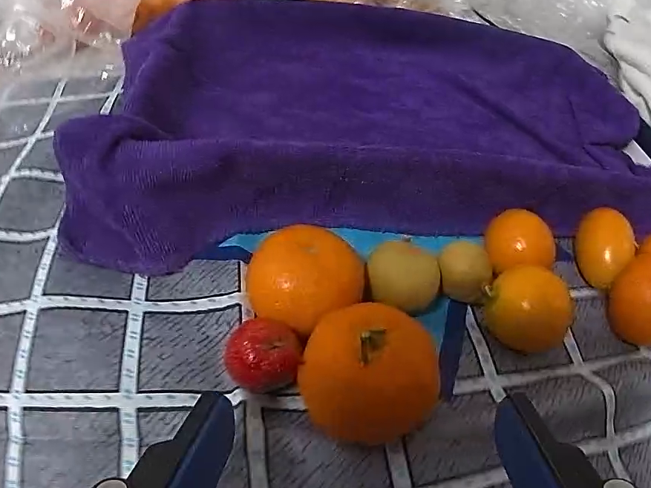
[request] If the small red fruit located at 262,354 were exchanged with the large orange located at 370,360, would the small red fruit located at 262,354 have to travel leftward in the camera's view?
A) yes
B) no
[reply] B
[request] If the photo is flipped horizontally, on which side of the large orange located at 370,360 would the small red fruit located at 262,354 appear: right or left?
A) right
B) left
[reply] A
